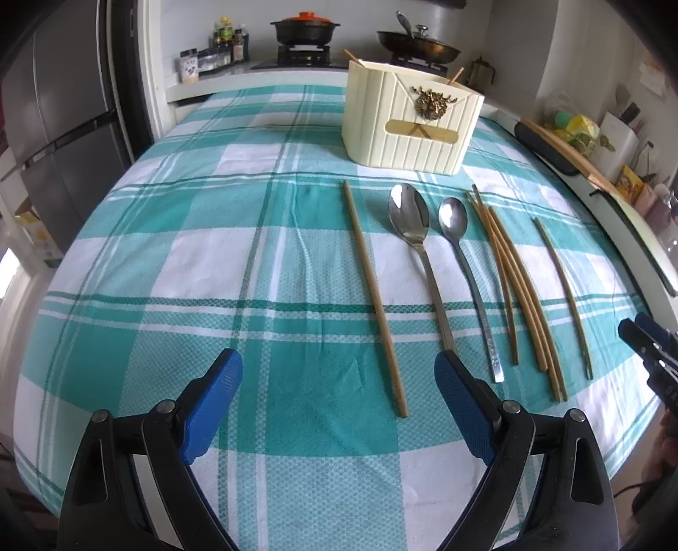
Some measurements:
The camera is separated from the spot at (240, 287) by 7in.
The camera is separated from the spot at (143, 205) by 9in.
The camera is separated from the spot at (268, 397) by 5in.
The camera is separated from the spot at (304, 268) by 8in.
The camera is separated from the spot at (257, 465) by 4in.
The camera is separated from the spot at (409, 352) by 6in.
